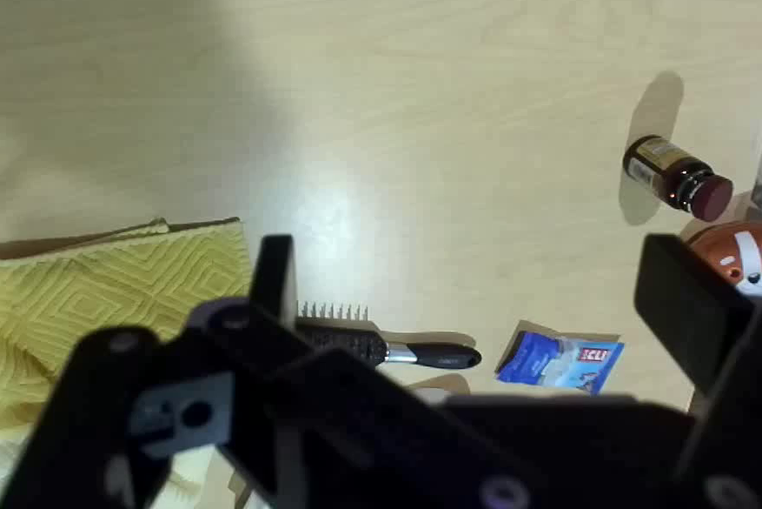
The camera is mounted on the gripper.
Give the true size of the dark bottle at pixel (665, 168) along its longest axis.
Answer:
3.8 inches
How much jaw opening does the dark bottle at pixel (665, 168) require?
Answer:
1.8 inches
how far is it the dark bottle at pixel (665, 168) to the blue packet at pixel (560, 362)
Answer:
9.8 inches
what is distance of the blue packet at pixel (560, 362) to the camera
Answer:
27.3 inches
